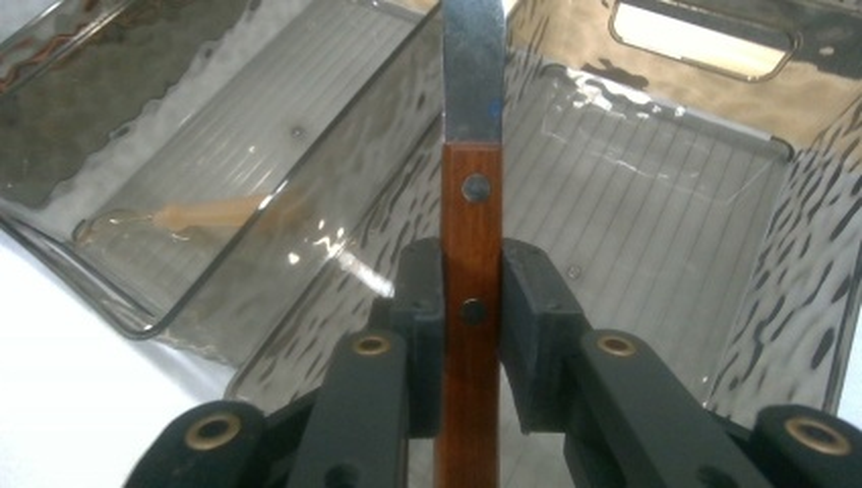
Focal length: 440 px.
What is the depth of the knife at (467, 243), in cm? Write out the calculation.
Real size ≈ 1.1 cm
Opposite edges: (441, 243), (500, 244)
Size in the image = √((500 - 441)² + (244 - 243)²) = 59 px
Distance from the camera = focal length · real size / size in the image = 440 · 1.1 / 59 = 8.2 cm
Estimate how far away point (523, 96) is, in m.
0.272
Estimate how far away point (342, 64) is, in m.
0.300
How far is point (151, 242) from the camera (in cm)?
25.1
